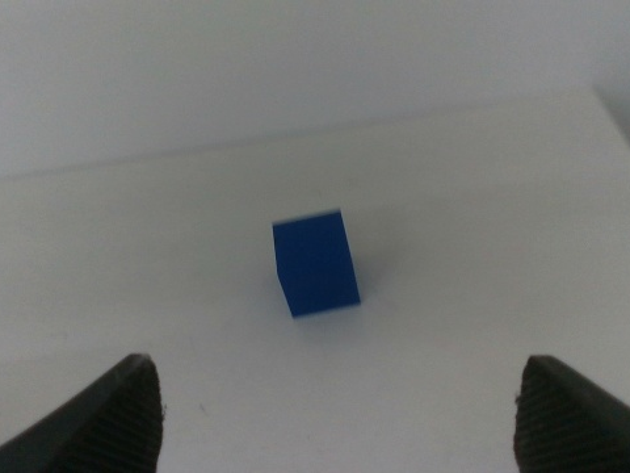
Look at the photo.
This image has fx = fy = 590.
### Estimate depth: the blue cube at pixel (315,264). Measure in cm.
Approx. 38.3 centimeters.

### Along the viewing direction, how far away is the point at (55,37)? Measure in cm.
Approx. 51.7 centimeters.

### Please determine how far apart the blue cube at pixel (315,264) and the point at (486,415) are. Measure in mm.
Approx. 135 millimeters.

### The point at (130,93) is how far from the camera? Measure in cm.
Approx. 55.8 centimeters.

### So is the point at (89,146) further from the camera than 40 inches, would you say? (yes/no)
No.

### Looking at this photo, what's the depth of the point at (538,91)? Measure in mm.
Approx. 568 millimeters.

